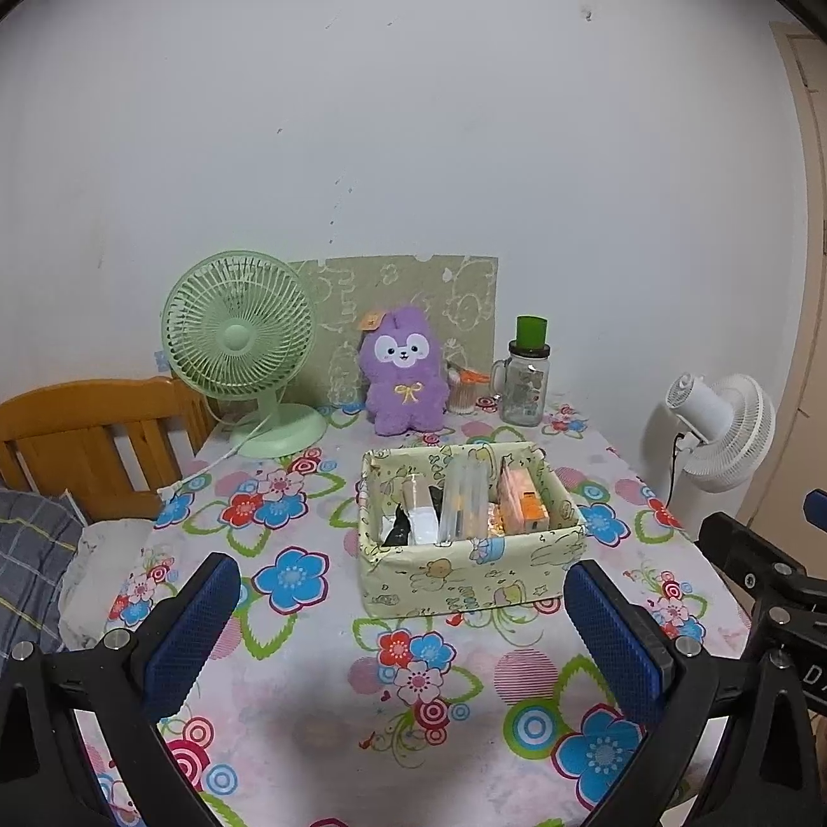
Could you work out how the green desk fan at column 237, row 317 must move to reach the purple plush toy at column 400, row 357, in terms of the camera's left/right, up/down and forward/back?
20.8 centimeters right, 1.9 centimeters down, 17.9 centimeters forward.
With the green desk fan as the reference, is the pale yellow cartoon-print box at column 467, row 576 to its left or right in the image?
Right.
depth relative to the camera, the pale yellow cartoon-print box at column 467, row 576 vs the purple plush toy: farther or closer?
Closer.
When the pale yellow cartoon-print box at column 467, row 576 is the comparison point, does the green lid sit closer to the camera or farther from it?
Farther.
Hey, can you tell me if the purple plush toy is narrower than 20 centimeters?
Yes.
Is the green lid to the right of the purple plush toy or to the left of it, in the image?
Right.
